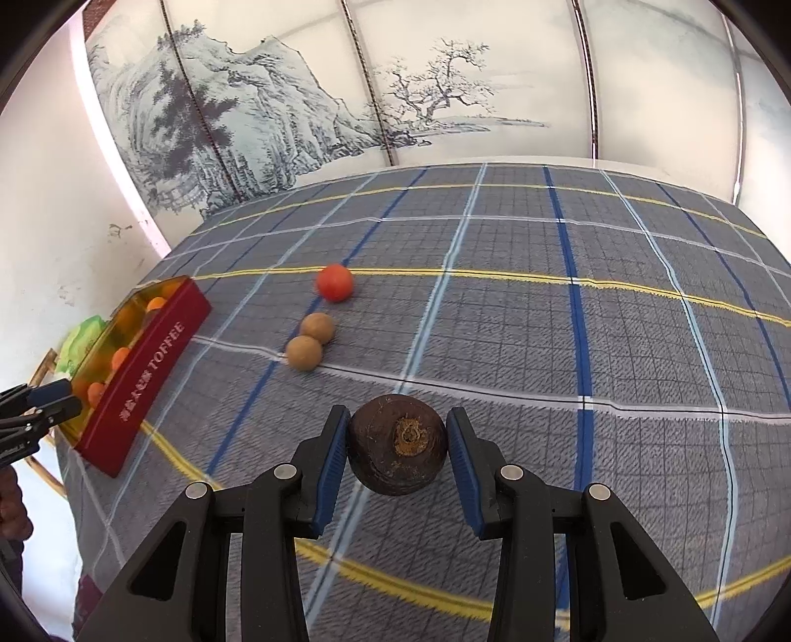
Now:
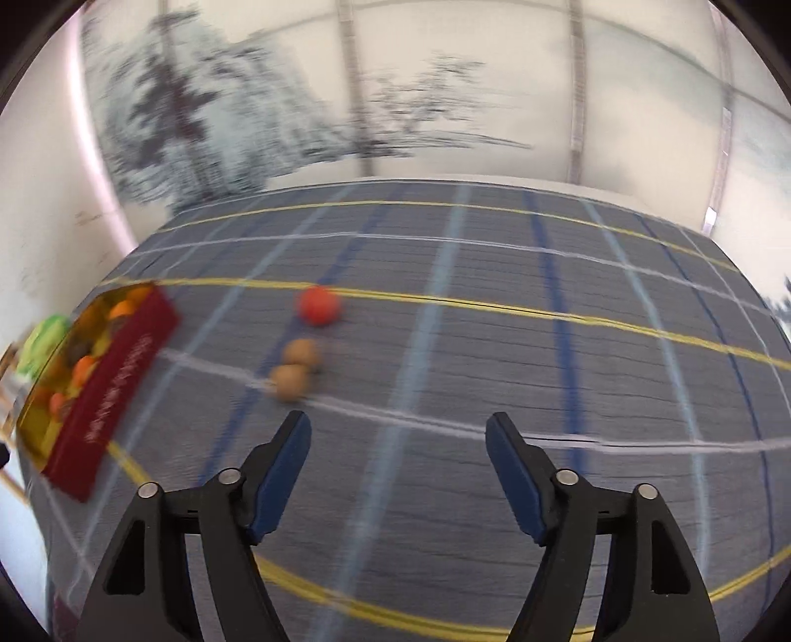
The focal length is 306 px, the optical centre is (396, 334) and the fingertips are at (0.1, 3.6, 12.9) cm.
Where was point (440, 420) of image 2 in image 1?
[447, 382]
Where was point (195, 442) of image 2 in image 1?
[218, 413]
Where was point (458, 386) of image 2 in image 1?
[466, 350]
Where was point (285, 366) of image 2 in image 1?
[303, 340]
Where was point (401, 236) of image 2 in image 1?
[418, 217]
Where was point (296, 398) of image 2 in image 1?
[312, 367]
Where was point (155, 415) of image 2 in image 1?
[184, 393]
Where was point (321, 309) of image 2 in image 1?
[338, 286]
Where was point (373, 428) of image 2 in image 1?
[380, 392]
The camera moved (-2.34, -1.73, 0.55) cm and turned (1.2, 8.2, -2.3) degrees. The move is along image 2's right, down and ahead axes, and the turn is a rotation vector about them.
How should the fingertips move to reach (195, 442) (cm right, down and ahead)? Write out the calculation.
Match in image 1: (218, 413)
Lens distortion: too large to triangulate
Depth ≈ 16.6 cm
Right of the camera ≈ -13.8 cm
Down from the camera ≈ 7.4 cm
From the fingertips = (right, down, depth) − fingertips = (-13.8, 7.4, 16.6) − (0.1, 3.6, 12.9) = (-13.9, 3.8, 3.7) cm
Between the fingers? no
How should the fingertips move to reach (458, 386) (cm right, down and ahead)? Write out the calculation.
Match in image 1: (466, 350)
Lens distortion: small
Without the rotation = (466, 350) rotated by (-1.2, -8.2, 2.3) degrees = (420, 358)
Parallax in x = 420 − 458 = -38 px
Pixels from centre = 420 − 396 = 24 px
Depth = (focal length × move right − pixels from centre × move ahead) ÷ parallax = (306 × (-2.34) − 24 × 0.55) ÷ (-38) = (-716.04 − 13.2) ÷ (-38) = -729.24 ÷ (-38) = 19.2 cm
Right of the camera = (x − centre x) × depth ÷ focal length = (458 − 396) × 19.2 ÷ 306 = 3.9 cm
Down from the camera = (y − centre y) × depth ÷ focal length = (386 − 334) × 19.2 ÷ 306 = 3.3 cm
From the fingertips = (right, down, depth) − fingertips = (3.9, 3.3, 19.2) − (0.1, 3.6, 12.9) = (3.8, -0.3, 6.3) cm
Between the fingers? no
